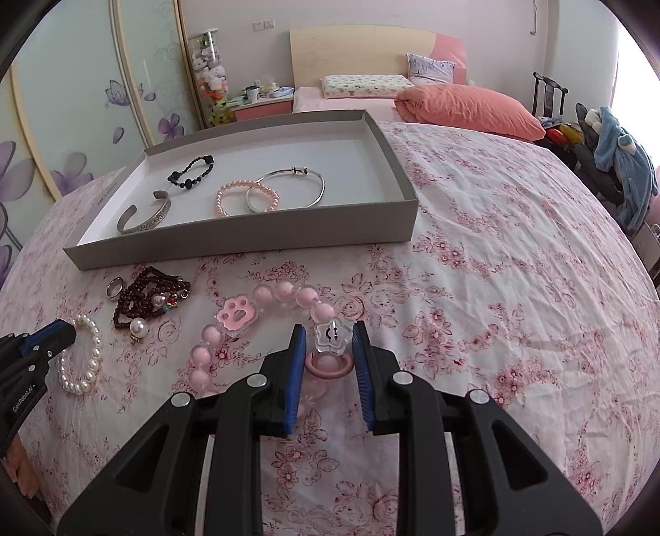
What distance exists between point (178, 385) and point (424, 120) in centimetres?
117.8

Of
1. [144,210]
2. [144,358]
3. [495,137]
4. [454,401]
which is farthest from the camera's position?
[495,137]

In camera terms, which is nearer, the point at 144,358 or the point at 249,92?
the point at 144,358

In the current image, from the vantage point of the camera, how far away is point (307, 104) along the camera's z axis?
135.3 centimetres

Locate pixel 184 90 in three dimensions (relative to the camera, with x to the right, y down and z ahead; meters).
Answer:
(-1.170, -1.428, 1.430)

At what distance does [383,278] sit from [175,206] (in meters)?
0.21

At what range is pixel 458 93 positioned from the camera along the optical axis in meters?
0.84

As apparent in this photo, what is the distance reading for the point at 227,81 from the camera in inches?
61.91

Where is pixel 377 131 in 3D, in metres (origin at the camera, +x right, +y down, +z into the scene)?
(0.049, -0.139, 0.229)

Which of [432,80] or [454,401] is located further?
[432,80]

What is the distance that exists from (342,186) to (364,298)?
111 mm

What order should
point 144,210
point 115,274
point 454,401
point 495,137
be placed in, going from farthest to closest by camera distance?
point 495,137
point 144,210
point 115,274
point 454,401

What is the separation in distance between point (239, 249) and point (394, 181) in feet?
0.41

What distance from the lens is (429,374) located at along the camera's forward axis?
11.1cm

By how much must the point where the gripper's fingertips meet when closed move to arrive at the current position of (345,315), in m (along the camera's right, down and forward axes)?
(0.008, -0.011, 0.006)

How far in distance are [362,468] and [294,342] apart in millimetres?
66

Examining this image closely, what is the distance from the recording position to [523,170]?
24.4 centimetres

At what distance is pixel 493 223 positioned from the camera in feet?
0.58

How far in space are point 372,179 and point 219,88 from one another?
206.2 centimetres

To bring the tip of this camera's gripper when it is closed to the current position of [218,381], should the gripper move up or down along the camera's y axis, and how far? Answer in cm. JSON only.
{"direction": "down", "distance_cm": 2.2}

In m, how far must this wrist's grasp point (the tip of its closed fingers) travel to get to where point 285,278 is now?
0.05

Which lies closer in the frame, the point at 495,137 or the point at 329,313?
the point at 329,313

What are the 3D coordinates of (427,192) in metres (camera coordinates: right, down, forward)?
(0.085, -0.066, 0.204)

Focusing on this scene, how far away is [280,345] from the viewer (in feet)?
0.41

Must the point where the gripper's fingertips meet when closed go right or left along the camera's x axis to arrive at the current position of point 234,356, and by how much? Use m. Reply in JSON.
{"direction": "left", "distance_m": 0.051}

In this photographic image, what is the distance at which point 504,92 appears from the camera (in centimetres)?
163.4

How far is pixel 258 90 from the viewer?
1.57 m
